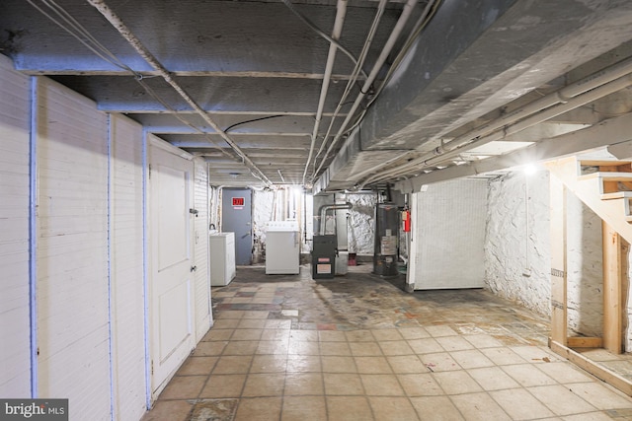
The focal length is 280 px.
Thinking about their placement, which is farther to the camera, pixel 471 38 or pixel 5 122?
pixel 5 122

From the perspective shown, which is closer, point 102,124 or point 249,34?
point 249,34

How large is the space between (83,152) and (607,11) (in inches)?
76.2

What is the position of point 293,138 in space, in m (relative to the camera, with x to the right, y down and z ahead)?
(-0.20, -0.64, 2.51)

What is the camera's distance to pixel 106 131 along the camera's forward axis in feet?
5.33

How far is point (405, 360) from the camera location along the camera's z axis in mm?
2639

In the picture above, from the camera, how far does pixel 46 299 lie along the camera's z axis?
1.20 meters

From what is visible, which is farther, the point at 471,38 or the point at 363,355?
the point at 363,355

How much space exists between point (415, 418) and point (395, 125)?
1.93 metres

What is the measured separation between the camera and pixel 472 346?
2.88m

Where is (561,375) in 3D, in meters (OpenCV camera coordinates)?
(2.06, 1.38, 2.39)

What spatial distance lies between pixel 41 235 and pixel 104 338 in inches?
28.2

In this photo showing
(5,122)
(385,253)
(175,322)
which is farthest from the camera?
(385,253)

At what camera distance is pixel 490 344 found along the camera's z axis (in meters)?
2.92

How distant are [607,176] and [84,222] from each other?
3.60 m

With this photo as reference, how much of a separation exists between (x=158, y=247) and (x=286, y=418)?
60.2 inches

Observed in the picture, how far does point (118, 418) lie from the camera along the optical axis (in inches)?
65.6

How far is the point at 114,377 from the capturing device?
1640mm

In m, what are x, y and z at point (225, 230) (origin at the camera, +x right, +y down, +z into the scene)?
(-2.23, 0.49, 7.03)

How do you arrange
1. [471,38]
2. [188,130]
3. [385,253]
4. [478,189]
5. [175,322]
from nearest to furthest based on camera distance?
[471,38] < [188,130] < [175,322] < [478,189] < [385,253]

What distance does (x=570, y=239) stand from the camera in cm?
321

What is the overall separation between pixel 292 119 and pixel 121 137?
108 centimetres

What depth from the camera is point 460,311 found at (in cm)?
387
